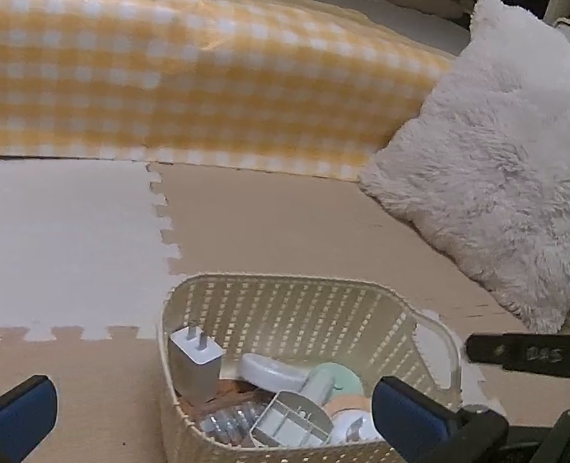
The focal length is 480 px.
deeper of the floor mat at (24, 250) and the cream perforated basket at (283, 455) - the floor mat
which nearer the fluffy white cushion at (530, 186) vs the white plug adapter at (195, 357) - the white plug adapter
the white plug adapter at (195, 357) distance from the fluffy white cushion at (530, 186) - 45.8 cm
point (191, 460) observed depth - 23.7 cm
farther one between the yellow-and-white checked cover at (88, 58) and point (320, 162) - point (320, 162)
